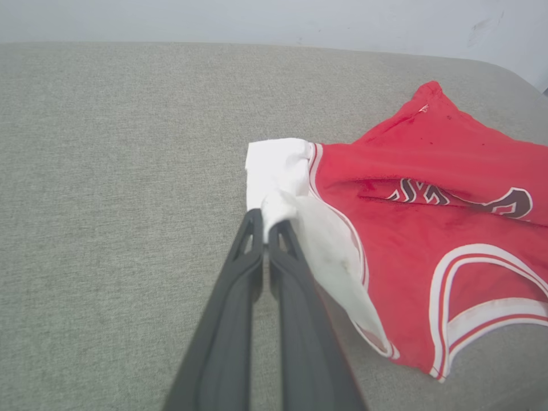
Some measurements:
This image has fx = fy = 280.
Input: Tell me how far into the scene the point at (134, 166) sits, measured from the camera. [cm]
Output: roughly 23.9 centimeters
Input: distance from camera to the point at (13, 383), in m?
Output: roughly 0.153 meters
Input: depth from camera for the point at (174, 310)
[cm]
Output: roughly 18.8 centimeters
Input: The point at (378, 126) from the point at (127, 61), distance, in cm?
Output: roughly 31.5 centimeters
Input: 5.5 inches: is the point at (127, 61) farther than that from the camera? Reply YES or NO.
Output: YES
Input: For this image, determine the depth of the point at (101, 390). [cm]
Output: roughly 16.1 centimeters
